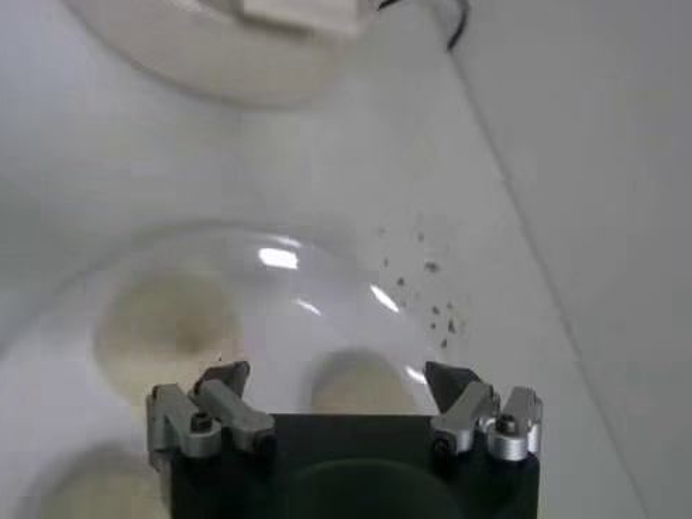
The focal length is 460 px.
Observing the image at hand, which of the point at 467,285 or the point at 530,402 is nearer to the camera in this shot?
the point at 530,402

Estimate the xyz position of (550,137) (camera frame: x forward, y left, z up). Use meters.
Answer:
(0.489, -0.210, 0.126)

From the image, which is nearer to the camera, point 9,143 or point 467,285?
point 9,143

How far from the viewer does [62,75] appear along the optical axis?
0.988ft

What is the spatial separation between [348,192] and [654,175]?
258 mm

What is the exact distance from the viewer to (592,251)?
0.45m

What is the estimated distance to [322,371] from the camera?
0.32 metres

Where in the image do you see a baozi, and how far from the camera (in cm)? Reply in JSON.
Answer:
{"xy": [357, 382], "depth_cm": 33.2}

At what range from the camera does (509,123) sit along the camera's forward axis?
1.627ft

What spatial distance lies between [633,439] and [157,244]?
1.409 ft

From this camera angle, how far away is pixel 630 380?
1.376ft

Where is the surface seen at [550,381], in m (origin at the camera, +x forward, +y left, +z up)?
(0.417, -0.179, -0.107)

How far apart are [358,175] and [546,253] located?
0.686 ft

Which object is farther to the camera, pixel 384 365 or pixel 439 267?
pixel 439 267

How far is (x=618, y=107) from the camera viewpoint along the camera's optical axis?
0.43m

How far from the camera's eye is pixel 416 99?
0.45m

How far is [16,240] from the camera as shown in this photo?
0.26 meters

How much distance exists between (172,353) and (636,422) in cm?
39.4
